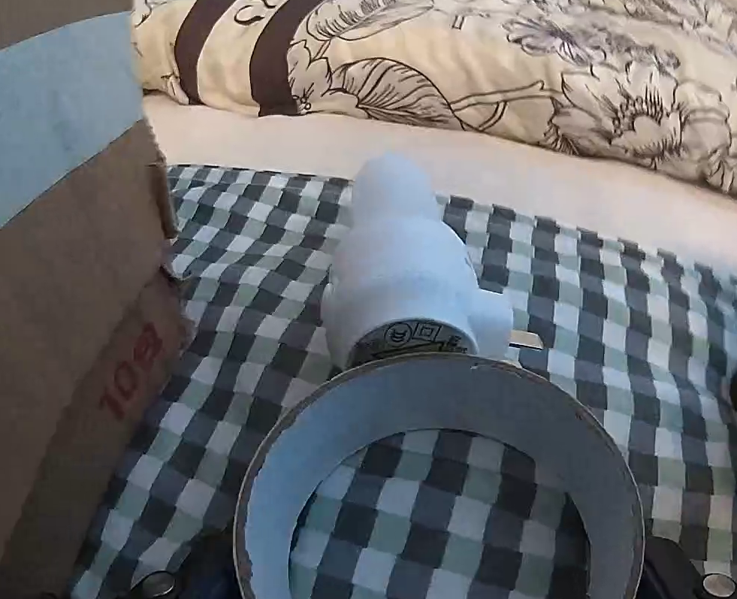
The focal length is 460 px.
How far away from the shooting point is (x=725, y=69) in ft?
0.697

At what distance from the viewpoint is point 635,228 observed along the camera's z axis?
0.648ft

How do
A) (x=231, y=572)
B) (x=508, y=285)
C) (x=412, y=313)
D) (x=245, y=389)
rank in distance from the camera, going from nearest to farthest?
(x=231, y=572) < (x=412, y=313) < (x=245, y=389) < (x=508, y=285)

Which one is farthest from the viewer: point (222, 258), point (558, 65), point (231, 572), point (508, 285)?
point (558, 65)

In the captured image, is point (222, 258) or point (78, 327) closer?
point (78, 327)

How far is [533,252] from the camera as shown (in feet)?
0.556

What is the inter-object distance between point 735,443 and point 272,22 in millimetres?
384

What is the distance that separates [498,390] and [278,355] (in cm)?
7.0

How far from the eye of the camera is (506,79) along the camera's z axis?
0.247 meters

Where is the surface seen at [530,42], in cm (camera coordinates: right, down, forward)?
(9.2, -16.4, 24.4)

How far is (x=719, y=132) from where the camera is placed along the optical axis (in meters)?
0.206

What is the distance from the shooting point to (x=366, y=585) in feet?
0.300

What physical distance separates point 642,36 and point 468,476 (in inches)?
12.83

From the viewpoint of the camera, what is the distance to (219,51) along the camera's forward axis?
31.9 centimetres

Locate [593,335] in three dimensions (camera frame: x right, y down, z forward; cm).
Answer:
(7.5, 1.1, 14.1)

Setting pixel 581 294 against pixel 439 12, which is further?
pixel 439 12

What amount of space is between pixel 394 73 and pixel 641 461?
0.257 meters

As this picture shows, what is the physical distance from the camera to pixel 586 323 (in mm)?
145

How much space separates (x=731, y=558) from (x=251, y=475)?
0.127m

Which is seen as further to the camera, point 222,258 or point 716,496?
point 222,258

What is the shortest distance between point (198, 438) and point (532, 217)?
0.153m

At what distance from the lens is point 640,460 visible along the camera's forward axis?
0.353 ft

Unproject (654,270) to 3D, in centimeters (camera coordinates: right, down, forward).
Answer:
(11.4, -1.5, 16.1)
